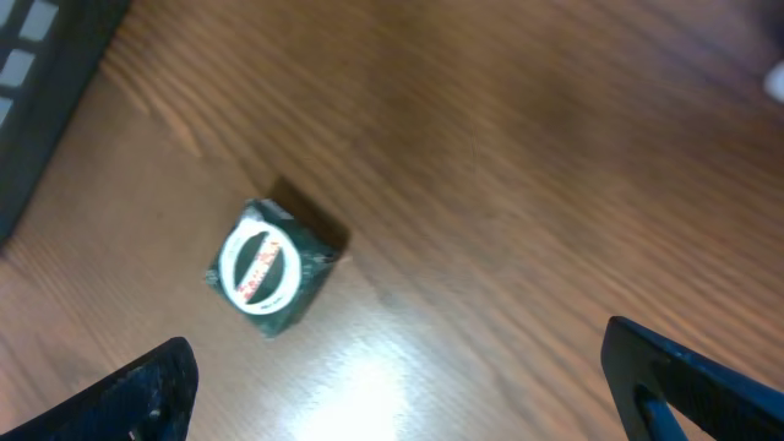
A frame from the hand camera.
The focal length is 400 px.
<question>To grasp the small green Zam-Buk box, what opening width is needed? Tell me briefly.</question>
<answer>0.065 m, roughly.</answer>
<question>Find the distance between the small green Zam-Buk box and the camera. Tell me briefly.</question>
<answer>Depth: 0.235 m.</answer>
